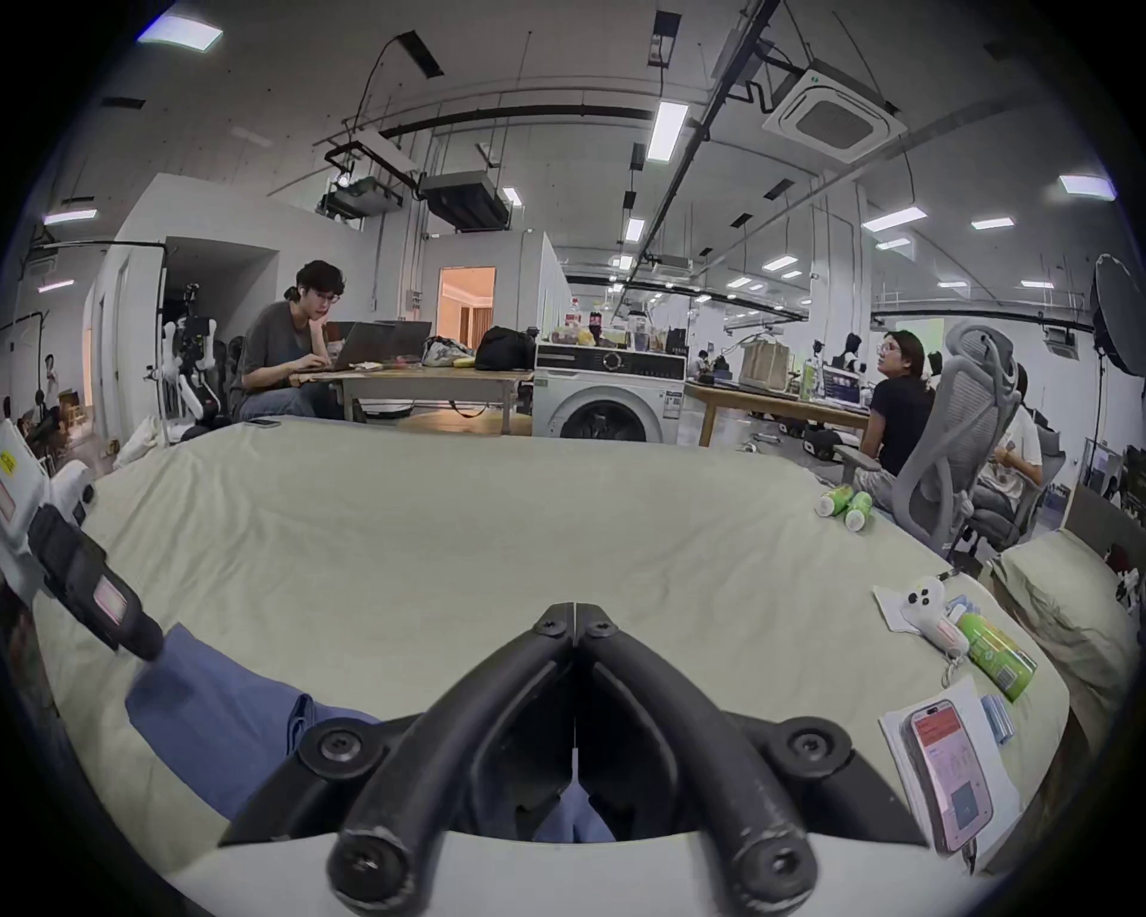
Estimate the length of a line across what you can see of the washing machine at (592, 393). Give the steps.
True size ≈ 58.0 cm
Edge pixels: (533, 389), (682, 400)
Size in the image = √((682 − 533)² + (400 − 389)²) = 149 px
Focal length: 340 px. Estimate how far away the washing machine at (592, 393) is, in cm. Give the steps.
Distance = focal length × true size / size in the image = 340 × 58.0 / 149 = 132.3 cm
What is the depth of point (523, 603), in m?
0.32
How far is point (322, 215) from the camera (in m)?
3.59
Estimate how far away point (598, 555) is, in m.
0.41
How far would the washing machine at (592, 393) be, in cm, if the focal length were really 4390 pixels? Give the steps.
Distance = focal length × true size / size in the image = 4390 × 58.0 / 149 = 1708.9 cm
